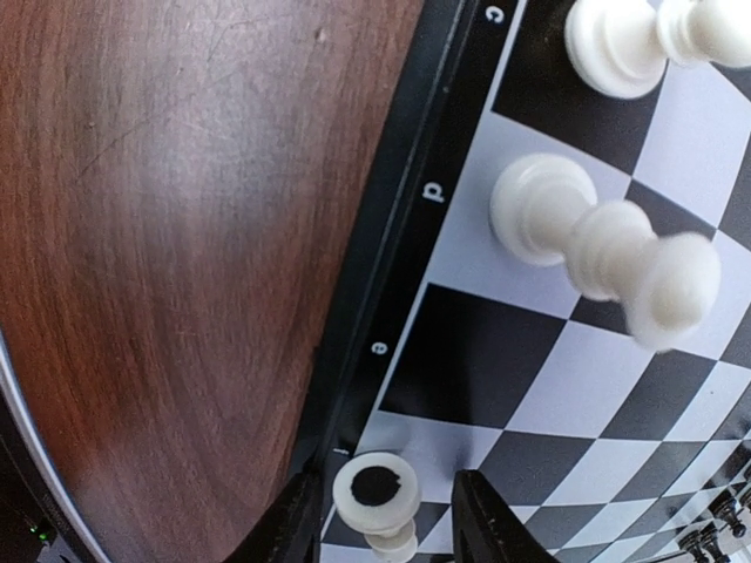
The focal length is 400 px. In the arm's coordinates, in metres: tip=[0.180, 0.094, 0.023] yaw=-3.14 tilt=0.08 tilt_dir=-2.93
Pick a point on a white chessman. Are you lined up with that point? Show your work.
White chessman: at (548, 219)
Where the gripper would land: (388, 492)
Offset right in the picture: about 0.023 m
Offset up in the picture: about 0.072 m
Picture right, in the arm's axes = (cos(yaw), sin(yaw)) = (cos(-3.14), sin(-3.14)) = (-1.000, -0.002)
Picture up, in the arm's axes = (-sin(yaw), cos(yaw)) = (0.002, -1.000)
Move = offset right * picture right + offset up * picture up = 0.023 * (-1.000, -0.002) + 0.072 * (0.002, -1.000) = (-0.023, -0.072) m
Goal = tip + move = (0.180, 0.094) + (-0.023, -0.072) = (0.157, 0.022) m
Length of the move = sqrt((-0.023)^2 + (-0.072)^2) = 0.076 m
Lined up (within 0.02 m)? 0.076 >= 0.02, so no
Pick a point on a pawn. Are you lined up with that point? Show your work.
Pawn: at (377, 487)
Where the gripper would land: (388, 492)
Offset right in the picture: about -0.003 m
Offset up in the picture: about 0.004 m
Picture right, in the arm's axes = (cos(yaw), sin(yaw)) = (cos(-3.14), sin(-3.14)) = (-1.000, -0.002)
Picture up, in the arm's axes = (-sin(yaw), cos(yaw)) = (0.002, -1.000)
Move = offset right * picture right + offset up * picture up = -0.003 * (-1.000, -0.002) + 0.004 * (0.002, -1.000) = (0.003, -0.004) m
Goal = tip + move = (0.180, 0.094) + (0.003, -0.004) = (0.183, 0.090) m
Length of the move = sqrt(0.003^2 + (-0.004)^2) = 0.005 m
Lined up (within 0.02 m)? 0.005 < 0.02, so yes
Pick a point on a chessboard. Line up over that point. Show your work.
Chessboard: at (494, 372)
Where the gripper would land: (388, 492)
Offset right in the picture: about 0.023 m
Offset up in the picture: about 0.036 m
Picture right, in the arm's axes = (cos(yaw), sin(yaw)) = (cos(-3.14), sin(-3.14)) = (-1.000, -0.002)
Picture up, in the arm's axes = (-sin(yaw), cos(yaw)) = (0.002, -1.000)
Move = offset right * picture right + offset up * picture up = 0.023 * (-1.000, -0.002) + 0.036 * (0.002, -1.000) = (-0.023, -0.036) m
Goal = tip + move = (0.180, 0.094) + (-0.023, -0.036) = (0.157, 0.058) m
Length of the move = sqrt((-0.023)^2 + (-0.036)^2) = 0.043 m
Lined up before the move (within 0.02 m)? 0.043 >= 0.02, so no
